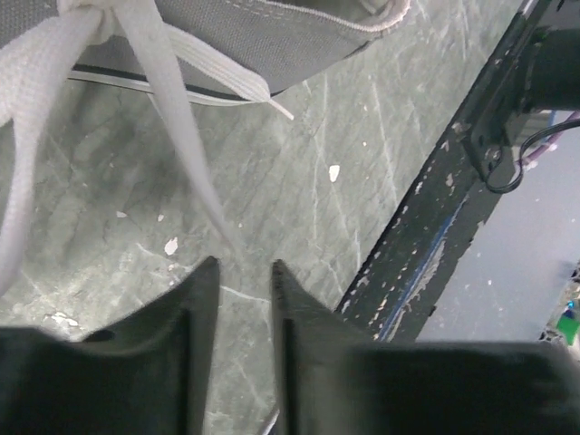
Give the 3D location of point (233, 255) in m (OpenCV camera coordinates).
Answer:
(-0.030, 0.020, 0.202)

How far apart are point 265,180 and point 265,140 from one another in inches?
0.80

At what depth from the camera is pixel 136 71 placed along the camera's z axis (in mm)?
127

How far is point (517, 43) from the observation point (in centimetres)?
32.7

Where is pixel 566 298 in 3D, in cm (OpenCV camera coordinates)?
(45.7, 13.4, 67.6)

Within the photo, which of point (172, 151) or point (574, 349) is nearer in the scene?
point (172, 151)

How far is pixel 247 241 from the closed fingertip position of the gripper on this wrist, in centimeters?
5.8

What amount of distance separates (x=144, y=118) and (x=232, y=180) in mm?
52

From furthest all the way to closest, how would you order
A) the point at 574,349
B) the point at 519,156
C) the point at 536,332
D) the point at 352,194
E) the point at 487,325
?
the point at 574,349, the point at 536,332, the point at 487,325, the point at 519,156, the point at 352,194

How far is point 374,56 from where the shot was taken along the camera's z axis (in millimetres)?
231

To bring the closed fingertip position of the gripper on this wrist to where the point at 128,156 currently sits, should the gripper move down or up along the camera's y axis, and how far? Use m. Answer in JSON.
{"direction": "up", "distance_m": 0.043}

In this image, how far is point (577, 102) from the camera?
0.313 metres

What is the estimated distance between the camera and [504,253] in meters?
0.438

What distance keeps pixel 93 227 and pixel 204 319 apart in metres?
0.073

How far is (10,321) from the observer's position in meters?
0.140

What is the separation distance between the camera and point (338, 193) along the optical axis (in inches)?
9.50

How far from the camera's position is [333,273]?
258 mm

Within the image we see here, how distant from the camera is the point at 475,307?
1.394 ft

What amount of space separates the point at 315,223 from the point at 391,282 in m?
0.104

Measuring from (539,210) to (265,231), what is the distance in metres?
0.403

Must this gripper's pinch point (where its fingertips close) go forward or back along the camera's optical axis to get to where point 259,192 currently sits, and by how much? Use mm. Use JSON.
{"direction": "forward", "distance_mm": 54}

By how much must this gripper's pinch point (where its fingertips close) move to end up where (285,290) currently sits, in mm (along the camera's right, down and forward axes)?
(16, 2, -41)

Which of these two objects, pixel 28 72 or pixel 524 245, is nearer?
pixel 28 72

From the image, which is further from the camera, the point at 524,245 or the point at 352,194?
the point at 524,245

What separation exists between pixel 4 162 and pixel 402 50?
22.2cm

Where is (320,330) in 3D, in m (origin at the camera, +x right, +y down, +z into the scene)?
(0.006, 0.023, 0.081)

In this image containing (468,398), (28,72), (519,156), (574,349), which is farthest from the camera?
(574,349)
